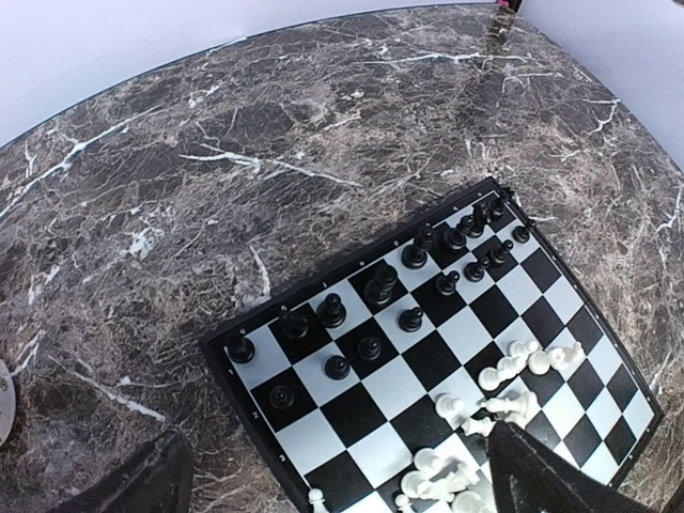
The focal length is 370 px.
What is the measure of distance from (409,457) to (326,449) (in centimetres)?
5.3

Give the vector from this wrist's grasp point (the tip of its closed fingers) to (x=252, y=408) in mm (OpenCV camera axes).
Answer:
(-52, 40, 120)

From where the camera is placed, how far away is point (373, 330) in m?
0.239

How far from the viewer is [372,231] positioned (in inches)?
11.52

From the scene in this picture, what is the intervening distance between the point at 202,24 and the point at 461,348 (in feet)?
1.552

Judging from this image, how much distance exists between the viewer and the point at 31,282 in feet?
0.821

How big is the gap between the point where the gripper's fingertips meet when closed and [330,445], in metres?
0.128

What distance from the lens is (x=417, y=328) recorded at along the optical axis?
236 millimetres

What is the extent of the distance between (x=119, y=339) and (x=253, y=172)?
0.179 metres

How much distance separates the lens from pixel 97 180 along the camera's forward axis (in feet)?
0.985

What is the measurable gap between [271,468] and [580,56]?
2.661ft

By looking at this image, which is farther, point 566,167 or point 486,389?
point 566,167

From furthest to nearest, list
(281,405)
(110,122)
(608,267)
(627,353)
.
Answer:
(110,122) > (608,267) > (627,353) > (281,405)

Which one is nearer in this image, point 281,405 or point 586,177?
point 281,405

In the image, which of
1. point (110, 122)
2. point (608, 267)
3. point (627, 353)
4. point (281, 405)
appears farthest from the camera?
point (110, 122)

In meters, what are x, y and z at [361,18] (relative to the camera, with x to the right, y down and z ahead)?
(0.042, -0.344, 0.451)

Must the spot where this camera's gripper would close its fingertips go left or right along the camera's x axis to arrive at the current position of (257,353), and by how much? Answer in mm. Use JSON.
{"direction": "left", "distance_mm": 51}

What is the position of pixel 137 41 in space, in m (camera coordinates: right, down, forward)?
(-0.245, -0.271, 0.359)

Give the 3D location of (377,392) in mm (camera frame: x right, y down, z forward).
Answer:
(28, 85, 221)

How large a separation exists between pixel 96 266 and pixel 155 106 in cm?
19.3

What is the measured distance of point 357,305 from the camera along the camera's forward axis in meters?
0.246

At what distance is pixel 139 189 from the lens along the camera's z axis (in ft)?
0.976

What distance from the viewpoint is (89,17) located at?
295 millimetres

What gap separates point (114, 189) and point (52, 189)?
0.269 feet

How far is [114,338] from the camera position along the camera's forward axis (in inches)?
9.40

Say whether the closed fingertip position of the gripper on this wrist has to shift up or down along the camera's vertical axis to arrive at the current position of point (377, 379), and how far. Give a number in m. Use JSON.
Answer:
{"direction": "down", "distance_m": 0.024}

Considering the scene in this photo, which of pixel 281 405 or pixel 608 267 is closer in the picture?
pixel 281 405
